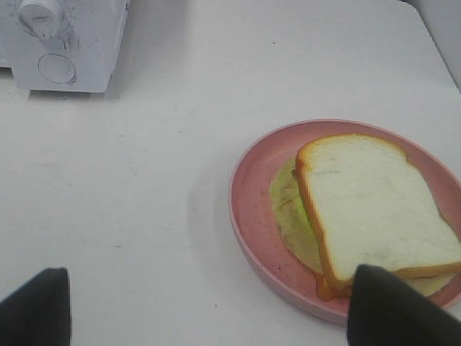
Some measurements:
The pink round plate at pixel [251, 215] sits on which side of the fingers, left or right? right
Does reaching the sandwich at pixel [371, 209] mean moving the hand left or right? right
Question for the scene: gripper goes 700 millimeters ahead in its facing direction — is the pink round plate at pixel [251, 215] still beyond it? no
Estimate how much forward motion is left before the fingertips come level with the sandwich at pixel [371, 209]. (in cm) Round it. 24
